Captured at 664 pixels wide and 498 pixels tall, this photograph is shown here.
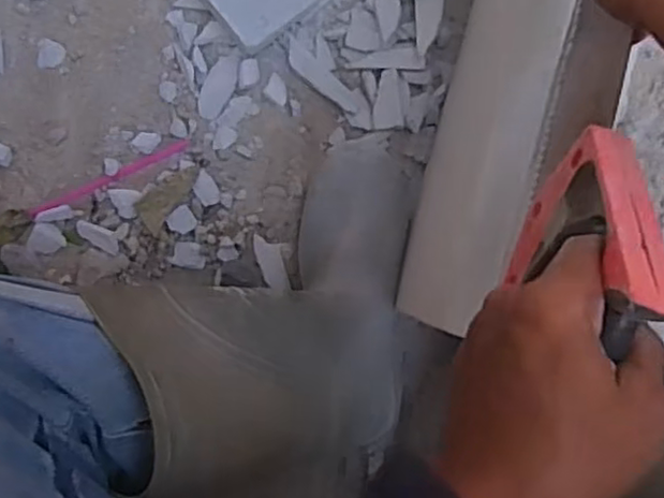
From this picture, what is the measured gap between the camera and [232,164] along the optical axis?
0.669 m

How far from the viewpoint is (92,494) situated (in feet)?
1.190

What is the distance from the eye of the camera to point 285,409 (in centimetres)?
51.2

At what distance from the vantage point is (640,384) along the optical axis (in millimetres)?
304

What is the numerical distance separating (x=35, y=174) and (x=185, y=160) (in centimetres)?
16.1

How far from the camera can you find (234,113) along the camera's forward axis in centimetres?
66.3

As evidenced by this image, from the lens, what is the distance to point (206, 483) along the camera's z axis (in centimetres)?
41.0

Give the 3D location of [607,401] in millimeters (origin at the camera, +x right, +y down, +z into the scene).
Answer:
(100, 57, 291)

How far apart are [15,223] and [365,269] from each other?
356 millimetres

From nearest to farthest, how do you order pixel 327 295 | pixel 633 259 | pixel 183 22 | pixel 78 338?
pixel 633 259 < pixel 78 338 < pixel 327 295 < pixel 183 22

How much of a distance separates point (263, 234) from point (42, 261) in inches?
9.00

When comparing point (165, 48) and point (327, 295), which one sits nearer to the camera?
point (327, 295)

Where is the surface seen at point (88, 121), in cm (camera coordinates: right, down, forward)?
(-24.7, -12.9, 66.2)

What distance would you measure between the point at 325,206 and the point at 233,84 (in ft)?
0.494

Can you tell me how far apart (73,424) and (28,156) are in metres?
0.400

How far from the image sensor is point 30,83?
0.662m

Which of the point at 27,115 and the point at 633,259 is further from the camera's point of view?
the point at 27,115

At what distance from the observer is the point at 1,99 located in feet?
2.171

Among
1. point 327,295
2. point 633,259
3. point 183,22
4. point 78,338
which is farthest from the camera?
point 183,22

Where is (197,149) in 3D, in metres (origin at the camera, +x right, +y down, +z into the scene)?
(-0.133, -0.097, 0.659)

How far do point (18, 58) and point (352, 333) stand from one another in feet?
1.437

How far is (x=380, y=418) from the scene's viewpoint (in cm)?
59.4
